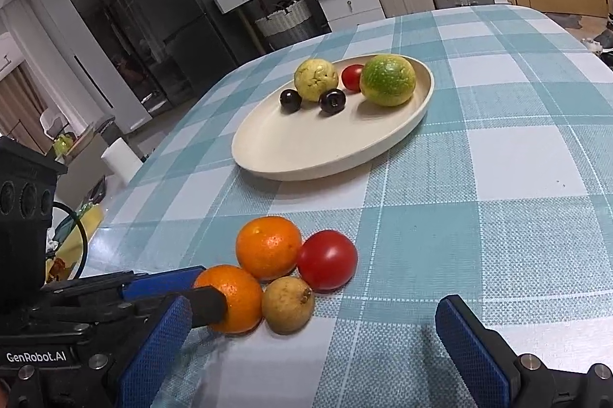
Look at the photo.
Query: Tell me how wide the small brown fruit is.
Result: 0.027 m
Query: How wide is the red tomato located at (x=327, y=257), so I know how far to open the claw?
Result: 0.030 m
Query: Which has the larger depth value, the cream plate or the small brown fruit?
Result: the cream plate
